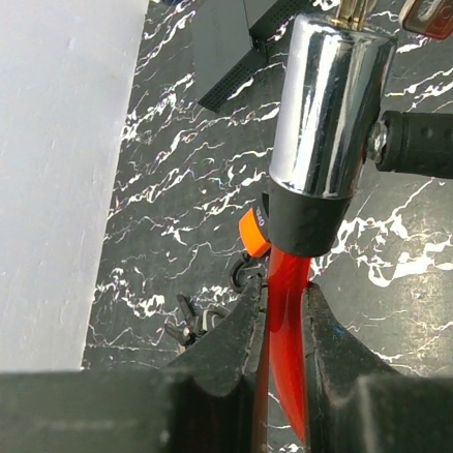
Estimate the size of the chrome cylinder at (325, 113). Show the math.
Real size ≈ 3.9 cm
Edge pixels: (305, 196), (346, 28)
Size in pixels = √((346 − 305)² + (196 − 28)²) = 173 px
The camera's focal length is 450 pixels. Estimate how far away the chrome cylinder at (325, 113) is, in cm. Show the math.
Distance from the camera = focal length × real size / size in pixels = 450 × 3.9 / 173 = 10.1 cm
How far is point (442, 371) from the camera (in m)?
0.279
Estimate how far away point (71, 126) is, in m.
0.688
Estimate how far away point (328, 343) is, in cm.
9.0
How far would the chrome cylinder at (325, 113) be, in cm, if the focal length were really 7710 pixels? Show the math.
Distance from the camera = focal length × real size / size in pixels = 7710 × 3.9 / 173 = 173.8 cm
